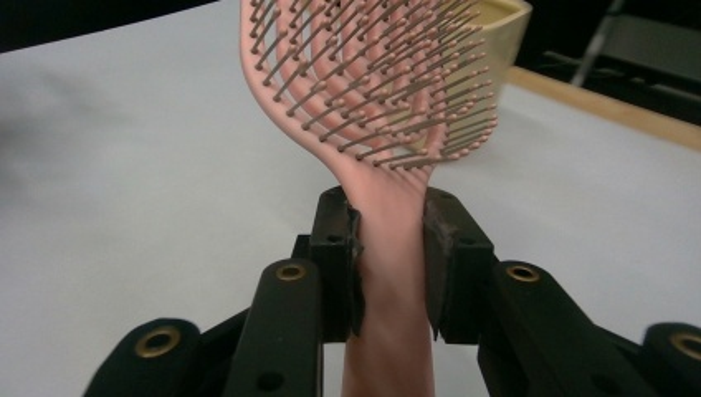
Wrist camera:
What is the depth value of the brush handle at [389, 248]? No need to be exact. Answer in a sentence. Along the camera's viewing axis, the brush handle at [389, 248] is 0.08m out.
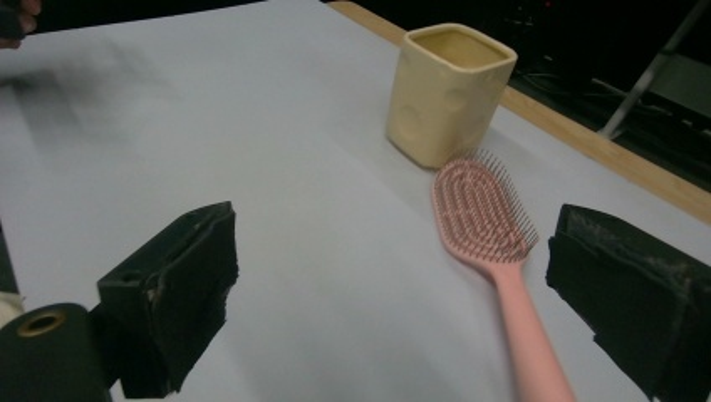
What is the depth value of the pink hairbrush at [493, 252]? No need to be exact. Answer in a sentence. Along the camera's viewing axis, the pink hairbrush at [493, 252] is 0.28m out.
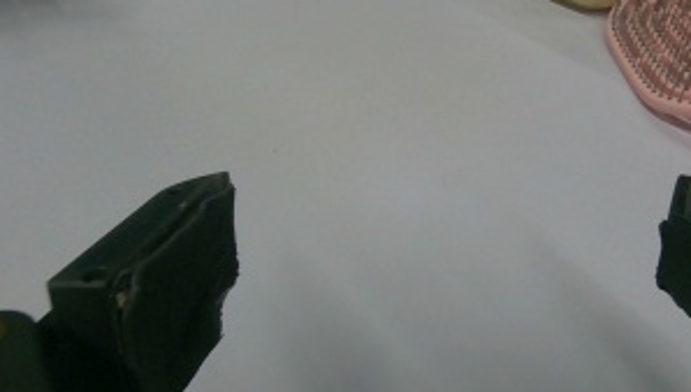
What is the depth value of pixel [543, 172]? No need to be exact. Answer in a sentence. Along the camera's viewing axis, pixel [543, 172] is 0.20m out.
